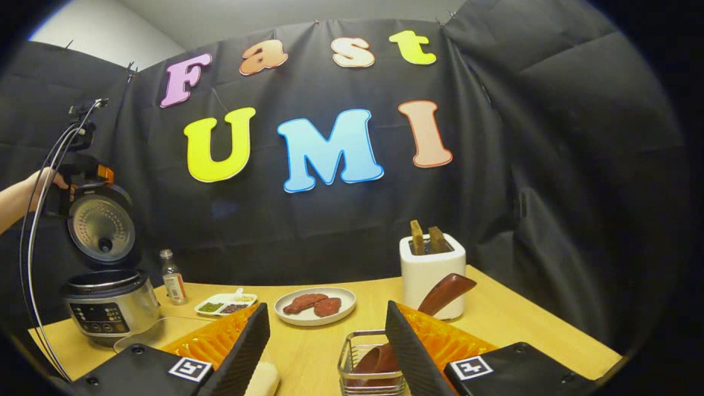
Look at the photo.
The z-distance from the camera to point x=374, y=377 is 18.3 cm.
In the comparison between point x=348, y=299 and point x=509, y=297, the closer to the camera is point x=509, y=297.
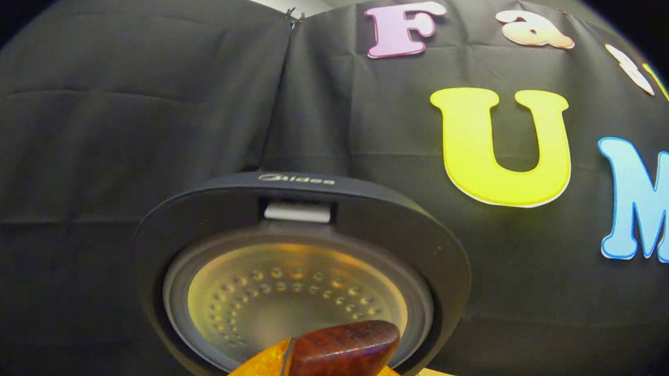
The z-distance from the camera to point x=478, y=61 is 52.6 cm.
In the comparison between the spoon handle @ x=334, y=371 and point x=282, y=354, the closer to the camera is the spoon handle @ x=334, y=371.
